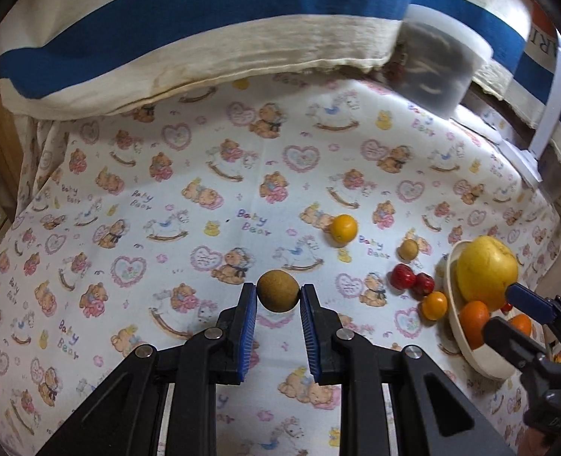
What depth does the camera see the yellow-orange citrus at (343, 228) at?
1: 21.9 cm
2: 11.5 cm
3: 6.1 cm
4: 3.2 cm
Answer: 1
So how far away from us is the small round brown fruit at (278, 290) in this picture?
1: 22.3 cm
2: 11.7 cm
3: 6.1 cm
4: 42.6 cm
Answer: 2
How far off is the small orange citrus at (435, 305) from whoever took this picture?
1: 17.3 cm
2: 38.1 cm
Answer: 1
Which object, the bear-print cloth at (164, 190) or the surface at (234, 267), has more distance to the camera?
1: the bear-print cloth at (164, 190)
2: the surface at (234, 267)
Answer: 1
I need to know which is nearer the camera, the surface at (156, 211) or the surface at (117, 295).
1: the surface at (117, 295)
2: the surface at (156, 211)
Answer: 1
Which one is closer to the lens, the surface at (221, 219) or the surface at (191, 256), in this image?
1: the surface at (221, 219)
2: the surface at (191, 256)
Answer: 2
